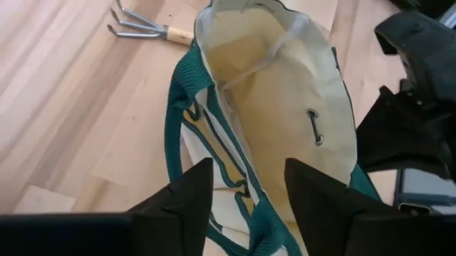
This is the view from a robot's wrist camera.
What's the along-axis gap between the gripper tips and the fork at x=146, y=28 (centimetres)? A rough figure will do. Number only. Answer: 21
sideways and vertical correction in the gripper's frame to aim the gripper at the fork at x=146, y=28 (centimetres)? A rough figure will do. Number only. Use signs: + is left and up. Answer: [11, 8]
